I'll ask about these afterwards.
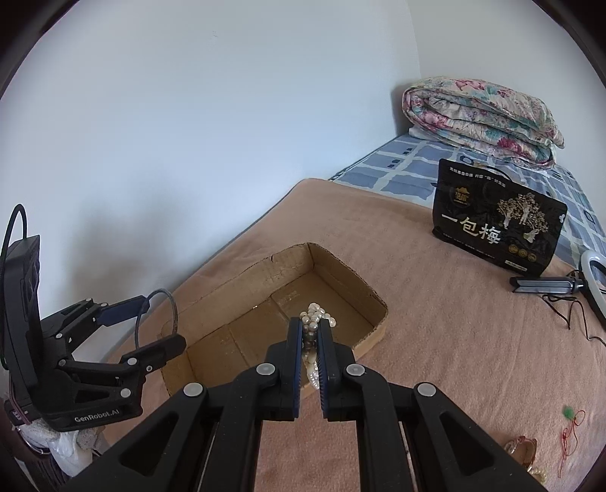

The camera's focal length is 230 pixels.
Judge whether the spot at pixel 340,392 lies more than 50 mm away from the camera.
yes

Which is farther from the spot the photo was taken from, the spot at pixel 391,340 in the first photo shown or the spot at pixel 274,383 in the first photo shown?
the spot at pixel 391,340 in the first photo shown

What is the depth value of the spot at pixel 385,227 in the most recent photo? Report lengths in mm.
~427 mm

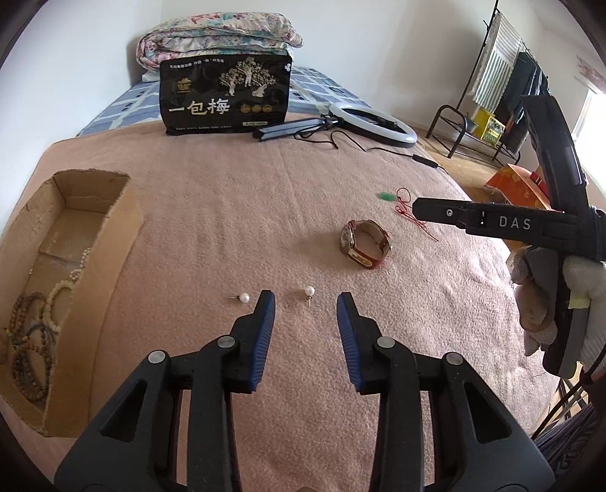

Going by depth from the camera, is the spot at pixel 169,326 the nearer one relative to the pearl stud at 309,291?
yes

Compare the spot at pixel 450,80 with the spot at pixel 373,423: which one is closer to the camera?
the spot at pixel 373,423

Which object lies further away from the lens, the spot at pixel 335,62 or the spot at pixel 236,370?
the spot at pixel 335,62

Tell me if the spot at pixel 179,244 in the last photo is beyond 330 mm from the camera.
no

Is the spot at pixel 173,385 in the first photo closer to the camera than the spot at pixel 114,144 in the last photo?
yes

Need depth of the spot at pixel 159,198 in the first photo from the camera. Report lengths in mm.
~346 mm

